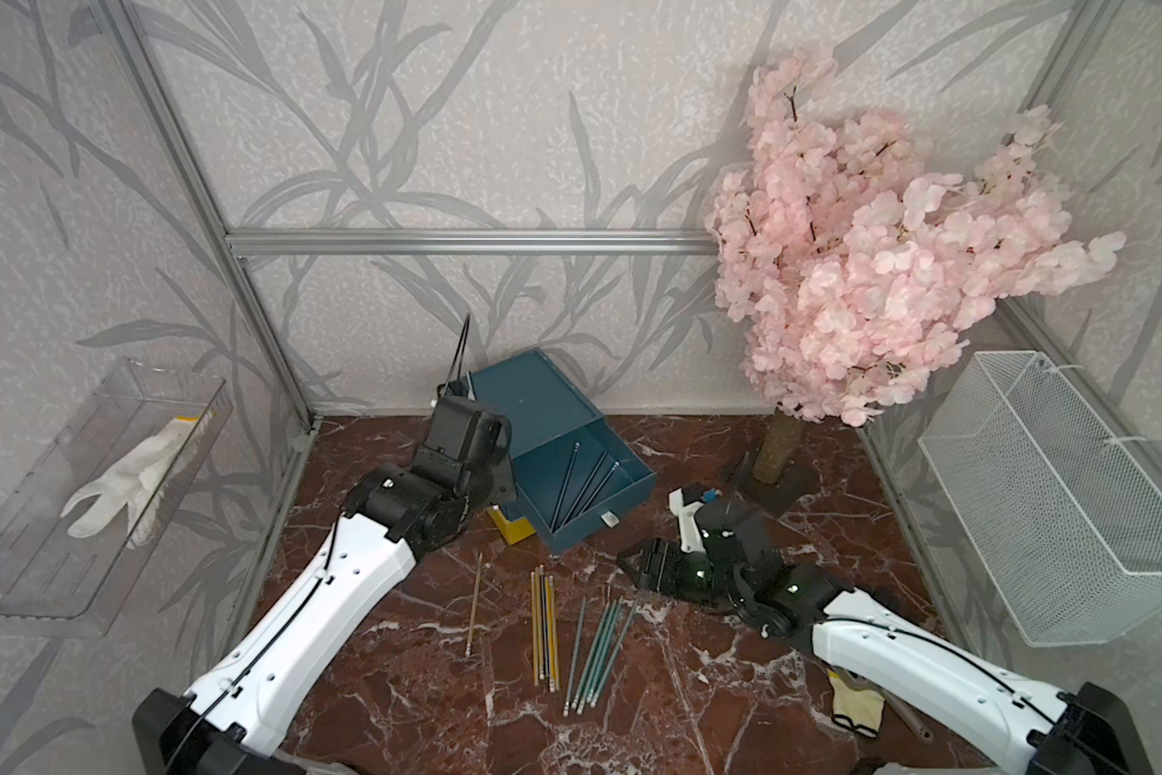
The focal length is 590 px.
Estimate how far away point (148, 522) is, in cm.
64.5
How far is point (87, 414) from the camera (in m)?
0.700
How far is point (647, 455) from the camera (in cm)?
116.7
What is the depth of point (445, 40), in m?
0.770
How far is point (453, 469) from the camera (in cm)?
54.8
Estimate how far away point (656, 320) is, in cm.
111.2
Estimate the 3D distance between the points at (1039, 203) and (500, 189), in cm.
68.2
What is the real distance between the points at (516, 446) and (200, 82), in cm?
65.1
